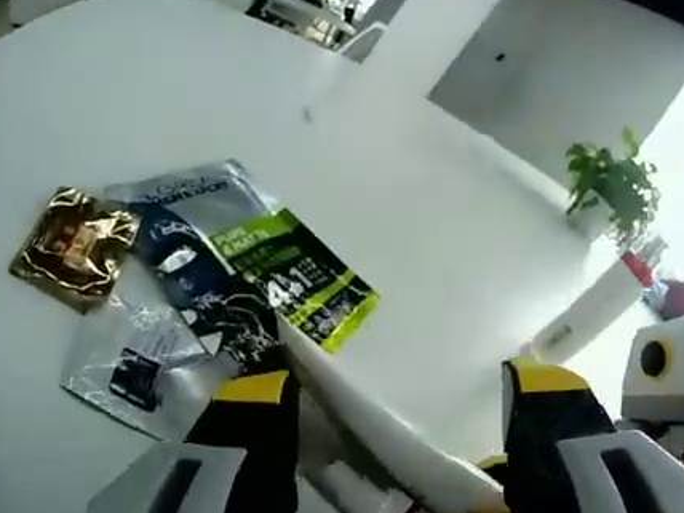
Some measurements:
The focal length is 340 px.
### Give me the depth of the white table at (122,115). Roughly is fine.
~23 cm

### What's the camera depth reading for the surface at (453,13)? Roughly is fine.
~214 cm

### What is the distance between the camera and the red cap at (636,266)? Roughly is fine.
~19 cm

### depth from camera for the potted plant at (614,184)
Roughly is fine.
~70 cm

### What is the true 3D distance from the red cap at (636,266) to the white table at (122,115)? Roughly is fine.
~44 cm

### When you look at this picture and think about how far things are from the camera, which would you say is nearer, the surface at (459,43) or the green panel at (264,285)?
The green panel at (264,285)

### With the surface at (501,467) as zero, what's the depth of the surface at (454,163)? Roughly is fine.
~46 cm

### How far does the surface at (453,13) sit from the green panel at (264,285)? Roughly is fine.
~292 cm

